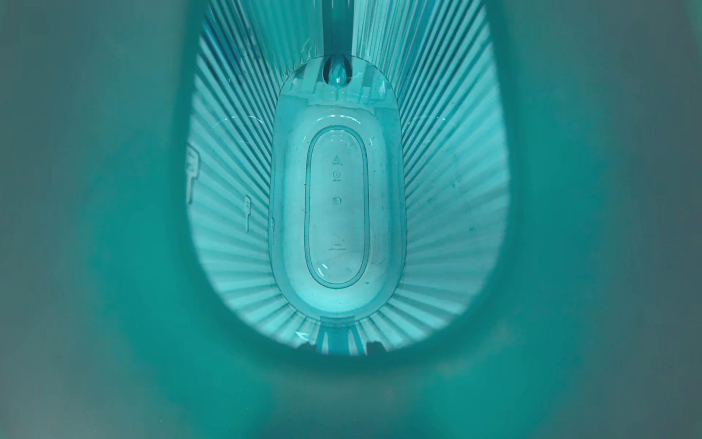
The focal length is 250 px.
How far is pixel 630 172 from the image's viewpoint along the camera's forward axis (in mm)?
59

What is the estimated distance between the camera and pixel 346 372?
0.217 feet

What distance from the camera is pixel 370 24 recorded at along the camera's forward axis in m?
0.131

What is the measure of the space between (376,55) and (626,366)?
0.154 meters

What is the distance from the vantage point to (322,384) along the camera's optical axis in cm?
6.4

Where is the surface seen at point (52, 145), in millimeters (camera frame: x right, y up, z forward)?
(-63, 15, 53)

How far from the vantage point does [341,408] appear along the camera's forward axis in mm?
63

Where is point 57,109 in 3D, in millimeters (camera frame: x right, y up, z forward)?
(-63, 23, 54)

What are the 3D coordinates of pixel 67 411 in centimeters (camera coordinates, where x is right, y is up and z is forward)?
(-5.3, -3.4, 4.7)

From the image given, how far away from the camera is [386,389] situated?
0.199 feet

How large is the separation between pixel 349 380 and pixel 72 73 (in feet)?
0.311

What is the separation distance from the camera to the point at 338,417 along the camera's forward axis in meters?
0.062

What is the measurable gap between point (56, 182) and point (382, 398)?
3.39 inches

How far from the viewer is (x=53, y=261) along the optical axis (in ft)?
0.171

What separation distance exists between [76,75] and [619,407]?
137mm

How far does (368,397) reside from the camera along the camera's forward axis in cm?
6.8
